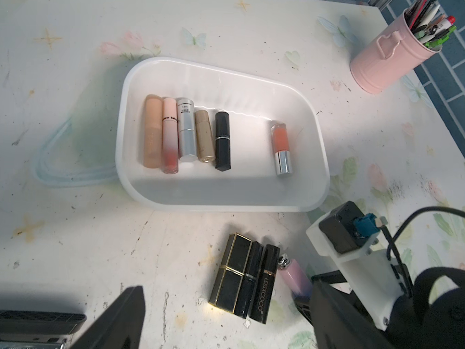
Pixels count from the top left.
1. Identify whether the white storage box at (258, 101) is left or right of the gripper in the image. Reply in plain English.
To reach the white storage box at (258, 101), the hand has to go right.
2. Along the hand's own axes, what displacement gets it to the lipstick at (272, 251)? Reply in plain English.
The hand-frame displacement from the fingertips to the lipstick at (272, 251) is 2.2 in right, 5.4 in down and 5.6 in forward.
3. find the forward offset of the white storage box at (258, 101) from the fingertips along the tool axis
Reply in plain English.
The forward offset of the white storage box at (258, 101) from the gripper's fingertips along the tool axis is 10.8 in.
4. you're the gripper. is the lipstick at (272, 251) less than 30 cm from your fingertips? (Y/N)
Y
